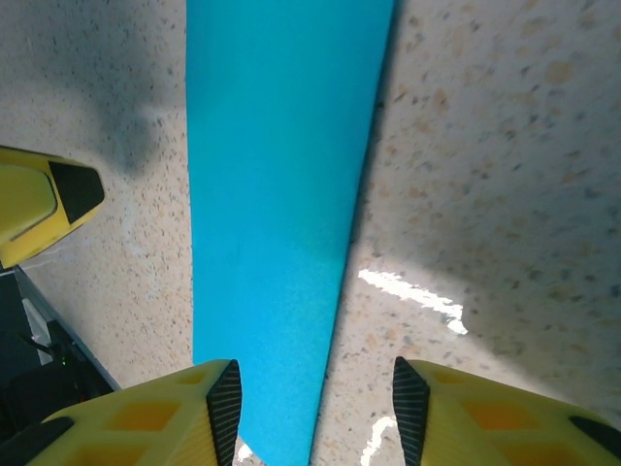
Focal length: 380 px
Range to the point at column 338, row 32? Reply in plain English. Its depth is about 4.1 inches.
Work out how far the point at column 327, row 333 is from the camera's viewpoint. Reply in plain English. It's roughly 5.4 inches from the lens.
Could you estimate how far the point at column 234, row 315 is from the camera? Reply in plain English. 7.1 inches.
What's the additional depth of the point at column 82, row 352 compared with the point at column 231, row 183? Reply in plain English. The point at column 82, row 352 is 11.3 inches farther back.
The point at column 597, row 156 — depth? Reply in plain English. About 2.9 inches.
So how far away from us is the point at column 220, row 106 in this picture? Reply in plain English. Close to 5.8 inches.
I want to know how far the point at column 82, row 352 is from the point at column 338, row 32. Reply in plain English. 18.8 inches or so.
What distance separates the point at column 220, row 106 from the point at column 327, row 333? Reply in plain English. Just about 3.8 inches.
